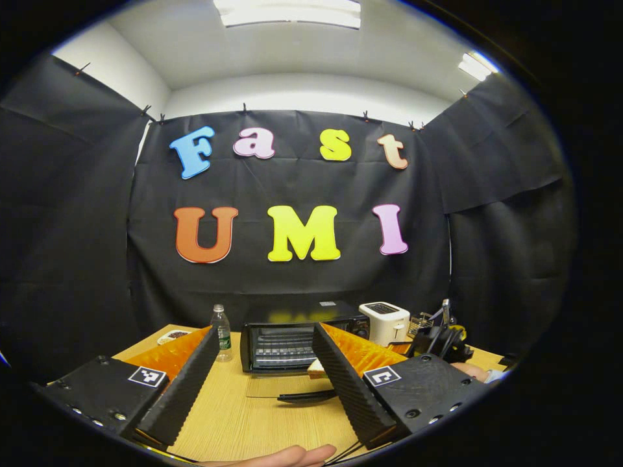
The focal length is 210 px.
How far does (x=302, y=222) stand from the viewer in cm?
94.1

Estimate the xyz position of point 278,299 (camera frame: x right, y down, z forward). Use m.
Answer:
(-0.133, 0.321, 0.832)

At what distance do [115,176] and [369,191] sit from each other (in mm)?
1236

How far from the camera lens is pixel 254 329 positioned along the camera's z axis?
1.387 feet

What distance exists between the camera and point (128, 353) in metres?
0.32

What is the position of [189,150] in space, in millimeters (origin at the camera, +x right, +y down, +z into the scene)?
(-621, -520, 882)

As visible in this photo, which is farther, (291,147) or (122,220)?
(291,147)

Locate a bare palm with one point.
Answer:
[278,456]

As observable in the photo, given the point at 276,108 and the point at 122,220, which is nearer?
the point at 122,220

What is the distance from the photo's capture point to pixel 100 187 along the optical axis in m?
0.50

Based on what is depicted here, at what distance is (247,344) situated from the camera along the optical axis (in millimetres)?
403

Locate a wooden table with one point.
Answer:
(245, 421)

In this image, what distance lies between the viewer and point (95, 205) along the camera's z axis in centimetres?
47.5

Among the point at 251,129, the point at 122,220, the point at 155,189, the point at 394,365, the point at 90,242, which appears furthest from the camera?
the point at 251,129

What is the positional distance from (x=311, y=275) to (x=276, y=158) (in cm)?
67.7

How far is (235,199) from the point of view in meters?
0.90

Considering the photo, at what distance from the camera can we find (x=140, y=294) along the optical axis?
0.68 m

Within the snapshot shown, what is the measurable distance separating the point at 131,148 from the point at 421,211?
1554 millimetres

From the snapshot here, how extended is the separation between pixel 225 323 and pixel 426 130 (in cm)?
156.4
